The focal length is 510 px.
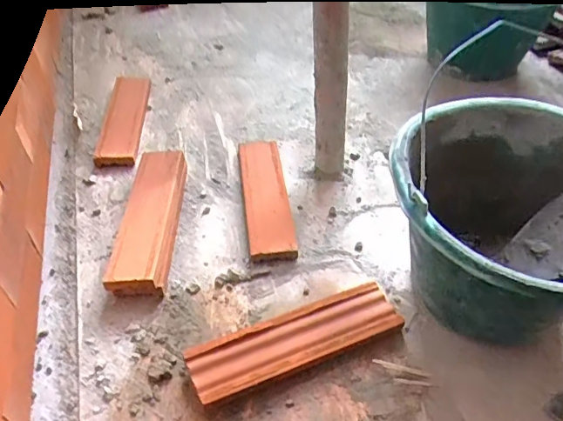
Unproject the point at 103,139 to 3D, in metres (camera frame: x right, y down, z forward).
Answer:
(-0.271, -0.108, 0.775)

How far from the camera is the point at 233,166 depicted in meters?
0.741

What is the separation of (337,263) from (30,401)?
36.4 cm

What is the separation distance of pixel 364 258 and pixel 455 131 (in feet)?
0.598

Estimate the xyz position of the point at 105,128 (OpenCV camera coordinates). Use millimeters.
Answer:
(-273, -128, 793)

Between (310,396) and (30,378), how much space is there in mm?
290

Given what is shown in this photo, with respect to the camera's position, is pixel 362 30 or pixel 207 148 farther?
pixel 362 30

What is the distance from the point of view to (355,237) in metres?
0.644

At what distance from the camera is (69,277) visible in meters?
0.623

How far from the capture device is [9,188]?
572mm

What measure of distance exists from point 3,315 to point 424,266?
16.34 inches

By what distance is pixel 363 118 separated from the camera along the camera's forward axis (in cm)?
80.1

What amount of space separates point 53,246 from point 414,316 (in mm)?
459

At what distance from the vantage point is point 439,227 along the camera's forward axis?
43.1 cm

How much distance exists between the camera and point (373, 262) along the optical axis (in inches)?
24.40

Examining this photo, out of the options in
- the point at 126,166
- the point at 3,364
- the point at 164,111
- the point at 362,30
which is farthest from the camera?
the point at 362,30

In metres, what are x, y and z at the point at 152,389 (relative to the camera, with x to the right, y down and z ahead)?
(-0.131, 0.181, 0.514)

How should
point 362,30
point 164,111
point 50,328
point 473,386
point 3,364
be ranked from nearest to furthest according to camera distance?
1. point 3,364
2. point 473,386
3. point 50,328
4. point 164,111
5. point 362,30

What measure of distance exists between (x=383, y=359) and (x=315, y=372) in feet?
0.236

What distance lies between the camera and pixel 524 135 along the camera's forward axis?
21.73 inches

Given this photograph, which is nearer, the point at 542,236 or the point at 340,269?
the point at 542,236

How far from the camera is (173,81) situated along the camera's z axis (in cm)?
90.0
